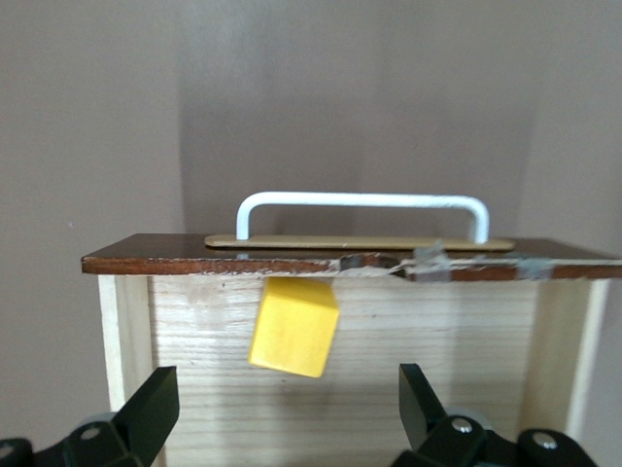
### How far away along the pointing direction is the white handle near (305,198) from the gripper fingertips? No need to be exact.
4 inches.

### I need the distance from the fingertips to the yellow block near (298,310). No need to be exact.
3 inches.

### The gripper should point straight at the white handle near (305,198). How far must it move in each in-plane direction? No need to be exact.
Right by 0 inches, up by 3 inches.

